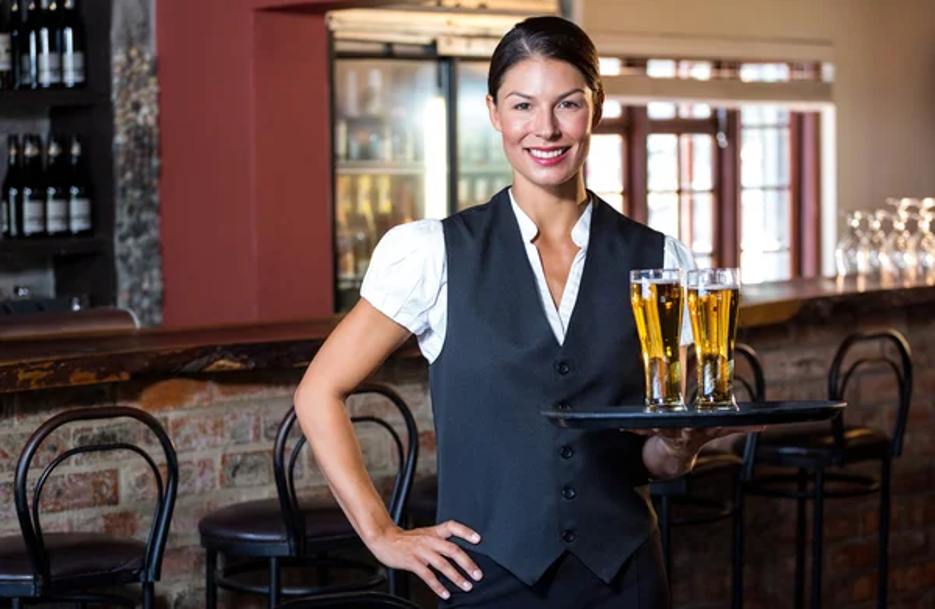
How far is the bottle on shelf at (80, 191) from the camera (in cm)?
527.0
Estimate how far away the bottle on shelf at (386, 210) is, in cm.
605.1
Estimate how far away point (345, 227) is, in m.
5.94
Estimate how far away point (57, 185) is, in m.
5.27
